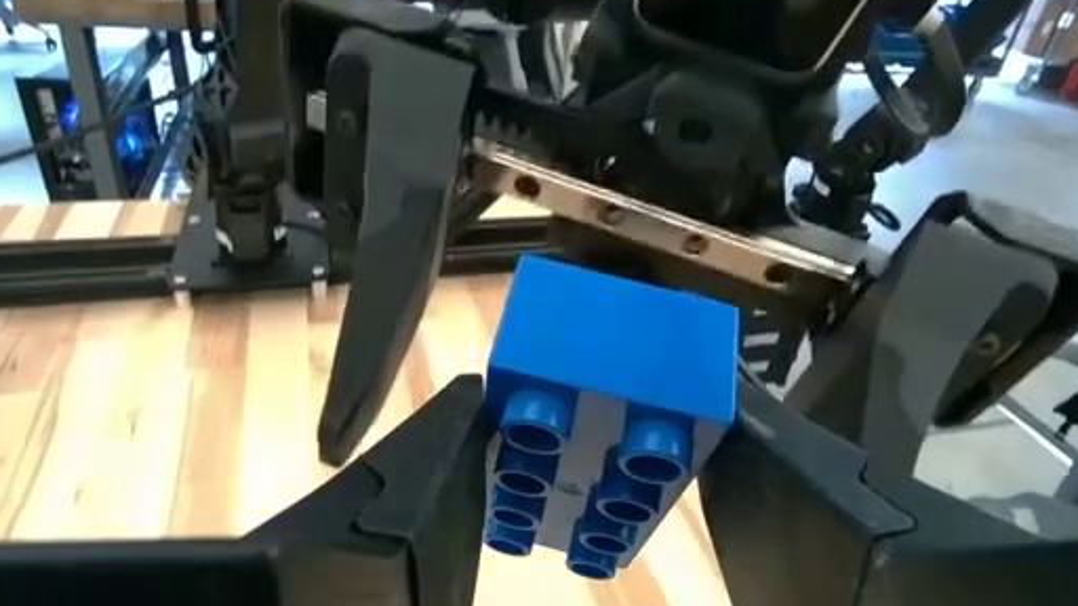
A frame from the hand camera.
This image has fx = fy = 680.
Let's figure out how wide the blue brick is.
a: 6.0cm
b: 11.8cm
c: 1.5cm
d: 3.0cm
d: 3.0cm
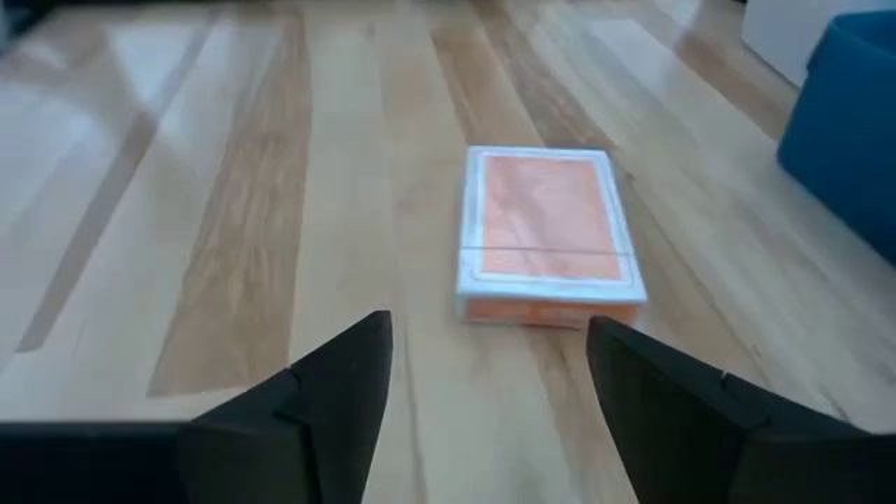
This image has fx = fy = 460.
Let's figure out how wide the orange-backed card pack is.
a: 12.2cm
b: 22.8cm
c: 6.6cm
c: 6.6cm
